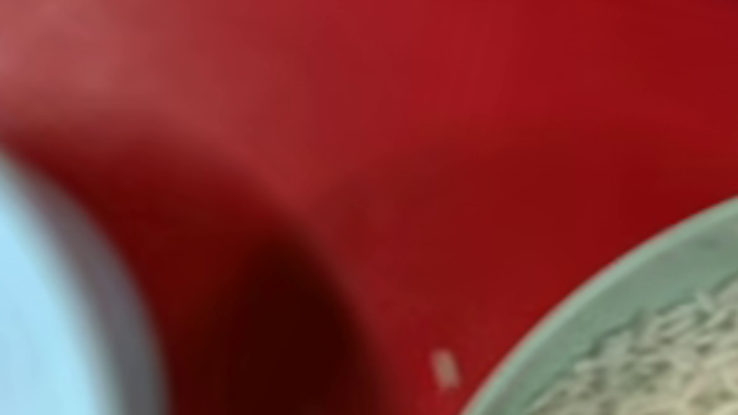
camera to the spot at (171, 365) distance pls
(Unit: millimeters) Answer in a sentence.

The spot at (171, 365) is at a depth of 140 millimeters.

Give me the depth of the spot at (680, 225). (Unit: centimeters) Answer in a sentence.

From the viewpoint of this photo, the spot at (680, 225) is 12.1 centimeters away.

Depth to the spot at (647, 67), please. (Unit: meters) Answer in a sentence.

From the lens, the spot at (647, 67) is about 0.133 meters away.

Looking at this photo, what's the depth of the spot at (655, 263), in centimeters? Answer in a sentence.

Looking through the camera, the spot at (655, 263) is about 12.3 centimeters away.

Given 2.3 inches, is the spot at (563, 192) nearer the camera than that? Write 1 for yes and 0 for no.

0

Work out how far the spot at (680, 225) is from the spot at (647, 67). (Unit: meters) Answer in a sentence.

The spot at (680, 225) and the spot at (647, 67) sit about 0.028 meters from each other.

